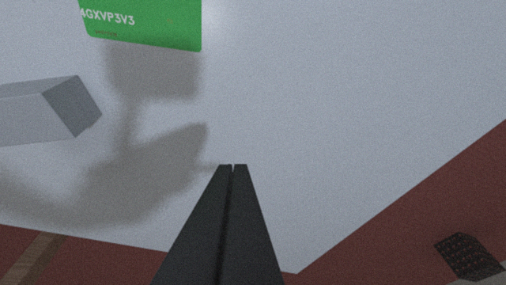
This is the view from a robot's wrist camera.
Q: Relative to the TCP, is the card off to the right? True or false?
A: False
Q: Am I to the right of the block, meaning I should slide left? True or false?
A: True
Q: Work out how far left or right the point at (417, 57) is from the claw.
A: It's 15.4 centimeters to the right.
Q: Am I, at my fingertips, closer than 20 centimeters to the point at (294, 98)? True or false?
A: True
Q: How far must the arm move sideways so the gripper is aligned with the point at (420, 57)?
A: About 15.7 centimeters to the right.
